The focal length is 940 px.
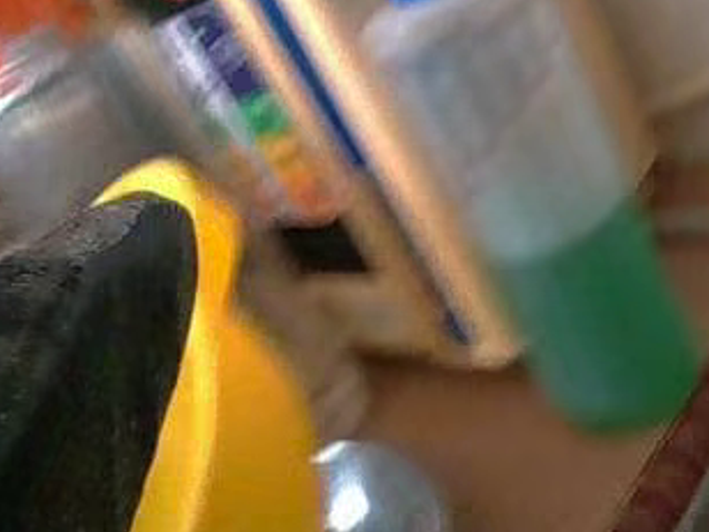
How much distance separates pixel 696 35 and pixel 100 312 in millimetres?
405

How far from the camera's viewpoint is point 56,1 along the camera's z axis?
347mm

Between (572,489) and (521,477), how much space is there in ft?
0.072

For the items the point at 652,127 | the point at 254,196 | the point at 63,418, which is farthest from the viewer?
the point at 652,127

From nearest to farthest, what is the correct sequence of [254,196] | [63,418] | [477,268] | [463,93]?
[63,418] < [463,93] < [477,268] < [254,196]

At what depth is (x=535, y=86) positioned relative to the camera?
0.281 metres

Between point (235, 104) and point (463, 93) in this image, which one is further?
point (235, 104)

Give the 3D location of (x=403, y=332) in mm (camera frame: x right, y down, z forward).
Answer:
(21, 28, 400)

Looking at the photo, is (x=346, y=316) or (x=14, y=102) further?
(x=346, y=316)

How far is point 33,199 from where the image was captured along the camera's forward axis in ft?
1.262

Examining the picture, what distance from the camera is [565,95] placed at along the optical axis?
28.8 cm

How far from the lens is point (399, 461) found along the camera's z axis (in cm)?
34.6

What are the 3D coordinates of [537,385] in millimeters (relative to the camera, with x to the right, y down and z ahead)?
(75, 48, 381)

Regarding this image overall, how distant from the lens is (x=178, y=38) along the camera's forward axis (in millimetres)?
370

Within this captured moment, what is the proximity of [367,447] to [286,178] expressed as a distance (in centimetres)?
11.2

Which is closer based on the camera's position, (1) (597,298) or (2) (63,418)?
(2) (63,418)

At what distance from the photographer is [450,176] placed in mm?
302

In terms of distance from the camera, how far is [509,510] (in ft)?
1.105

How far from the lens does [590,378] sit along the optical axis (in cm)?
32.8

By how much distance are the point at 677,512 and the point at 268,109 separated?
0.680 feet

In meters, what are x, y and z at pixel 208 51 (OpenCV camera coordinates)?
(-0.058, -0.086, 0.365)

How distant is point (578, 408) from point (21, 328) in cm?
29.3

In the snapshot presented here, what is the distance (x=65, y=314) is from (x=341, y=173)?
28.6 centimetres
